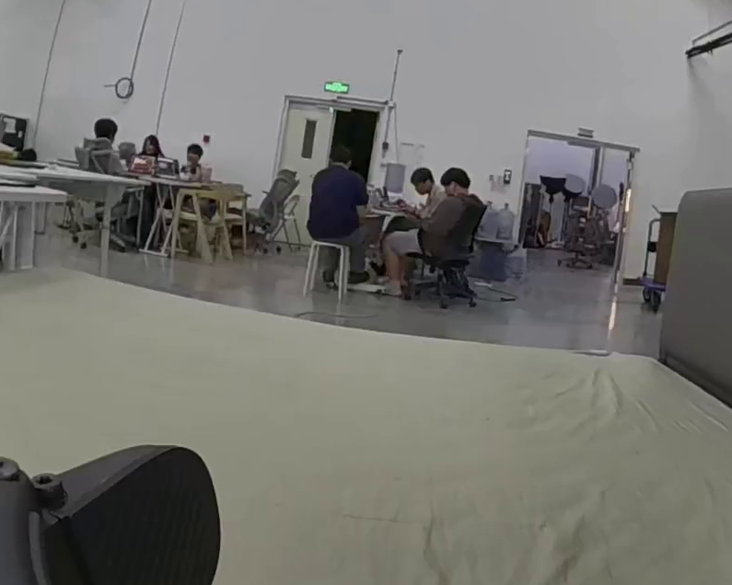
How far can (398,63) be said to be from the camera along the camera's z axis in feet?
22.14

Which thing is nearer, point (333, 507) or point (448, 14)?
point (333, 507)

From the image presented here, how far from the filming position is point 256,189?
7.26 metres

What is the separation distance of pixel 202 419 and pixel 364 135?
21.674 feet

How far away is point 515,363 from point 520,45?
21.645 ft

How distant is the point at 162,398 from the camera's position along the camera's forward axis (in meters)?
0.86

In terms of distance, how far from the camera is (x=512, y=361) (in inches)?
50.93

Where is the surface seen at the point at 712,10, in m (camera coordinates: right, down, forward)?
(5.195, -4.308, 5.945)

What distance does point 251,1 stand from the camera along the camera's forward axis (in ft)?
22.28

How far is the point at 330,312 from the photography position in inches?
154.86

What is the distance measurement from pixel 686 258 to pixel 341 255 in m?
3.37

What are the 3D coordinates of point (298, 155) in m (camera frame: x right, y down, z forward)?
(-0.978, -1.848, 7.138)

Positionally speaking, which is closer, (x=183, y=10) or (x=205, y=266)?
(x=205, y=266)

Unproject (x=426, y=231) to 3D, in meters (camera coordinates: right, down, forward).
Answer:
(0.510, -0.517, 4.407)

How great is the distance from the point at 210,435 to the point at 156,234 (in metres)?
5.01

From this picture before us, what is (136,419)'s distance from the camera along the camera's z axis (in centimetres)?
76.9

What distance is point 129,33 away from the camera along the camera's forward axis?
23.123 ft

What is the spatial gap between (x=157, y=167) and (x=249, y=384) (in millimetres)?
4838

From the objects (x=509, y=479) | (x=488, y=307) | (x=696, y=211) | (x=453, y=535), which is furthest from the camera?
(x=488, y=307)

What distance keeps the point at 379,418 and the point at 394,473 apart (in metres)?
0.19

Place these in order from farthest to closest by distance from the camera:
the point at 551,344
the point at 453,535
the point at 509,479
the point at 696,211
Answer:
the point at 551,344 → the point at 696,211 → the point at 509,479 → the point at 453,535

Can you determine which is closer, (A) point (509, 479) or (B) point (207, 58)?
(A) point (509, 479)

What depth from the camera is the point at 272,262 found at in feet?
18.70
